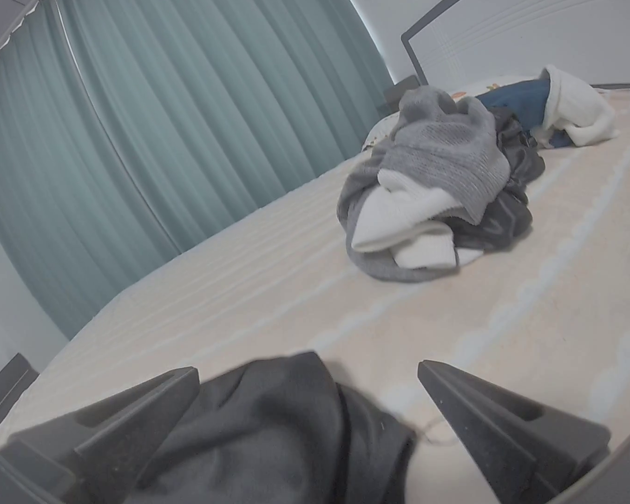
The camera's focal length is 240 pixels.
**Question:** Depth reading at pixel [339, 261]?
a. 16 in
b. 23 in
c. 33 in
d. 11 in
**Answer:** d.

**Question:** Taking 40 in as the threshold, is pixel [265, 243] beyond it from the camera?
a. No
b. Yes
**Answer:** a.

**Question:** Please tell me the depth of pixel [416, 172] as seen from the camera.
a. 3 in
b. 7 in
**Answer:** b.

**Question:** pixel [262, 328] vs pixel [300, 108], which is further away
a. pixel [262, 328]
b. pixel [300, 108]
**Answer:** b.

**Question:** For this image, determine the depth of pixel [216, 265].
a. 14 in
b. 34 in
c. 22 in
**Answer:** c.

